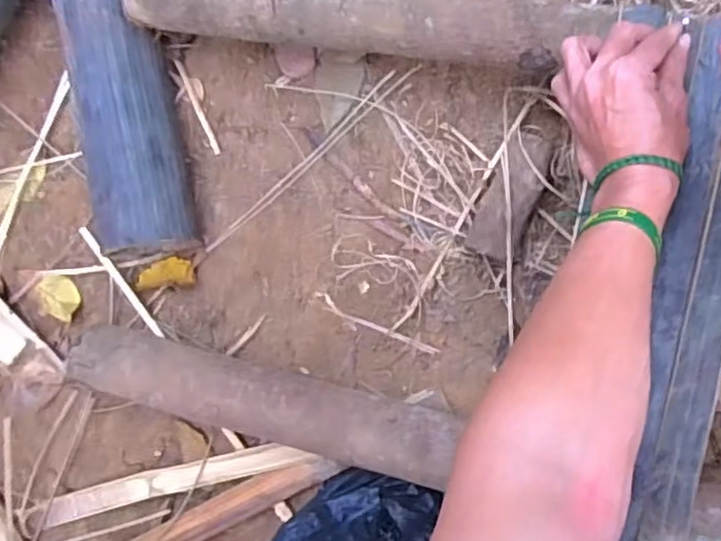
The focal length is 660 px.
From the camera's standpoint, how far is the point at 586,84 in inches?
17.34

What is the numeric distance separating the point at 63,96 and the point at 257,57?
8.80 inches

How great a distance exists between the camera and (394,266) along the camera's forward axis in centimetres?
64.8

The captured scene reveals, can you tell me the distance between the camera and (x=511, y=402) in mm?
302

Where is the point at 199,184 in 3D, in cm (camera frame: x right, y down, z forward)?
(-16.2, -9.0, 72.3)

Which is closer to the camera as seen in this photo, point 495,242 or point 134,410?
point 495,242

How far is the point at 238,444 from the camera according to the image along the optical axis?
0.693m

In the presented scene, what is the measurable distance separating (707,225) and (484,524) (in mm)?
316

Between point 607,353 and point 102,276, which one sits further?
point 102,276

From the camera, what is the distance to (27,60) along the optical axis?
77.8 centimetres

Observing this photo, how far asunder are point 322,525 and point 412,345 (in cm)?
18.0

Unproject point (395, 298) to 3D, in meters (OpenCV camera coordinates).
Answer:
(0.038, 0.027, 0.650)

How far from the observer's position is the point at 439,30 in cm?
54.8

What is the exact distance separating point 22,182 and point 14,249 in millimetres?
72

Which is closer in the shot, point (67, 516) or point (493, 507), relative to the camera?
point (493, 507)

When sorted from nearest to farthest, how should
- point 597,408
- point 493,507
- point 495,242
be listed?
point 493,507 → point 597,408 → point 495,242

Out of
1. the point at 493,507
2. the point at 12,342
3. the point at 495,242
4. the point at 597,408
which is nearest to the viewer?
the point at 493,507

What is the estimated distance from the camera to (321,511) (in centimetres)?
58.4

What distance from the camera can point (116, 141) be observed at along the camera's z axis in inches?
25.80

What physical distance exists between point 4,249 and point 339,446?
1.468 ft

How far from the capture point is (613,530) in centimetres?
27.7

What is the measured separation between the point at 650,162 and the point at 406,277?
28.1cm

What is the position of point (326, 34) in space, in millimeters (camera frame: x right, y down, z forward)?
(-26, -207, 591)
